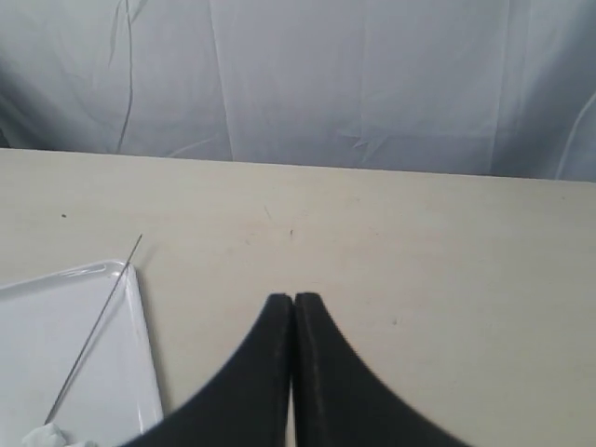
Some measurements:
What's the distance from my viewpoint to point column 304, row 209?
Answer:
63.9 cm.
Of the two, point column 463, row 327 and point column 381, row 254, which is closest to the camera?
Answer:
Point column 463, row 327.
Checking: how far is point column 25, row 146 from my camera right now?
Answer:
108.3 cm.
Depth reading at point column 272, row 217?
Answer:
62.3 cm.
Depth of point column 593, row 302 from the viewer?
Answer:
48.7 cm.
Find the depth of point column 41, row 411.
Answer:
38.8 cm.
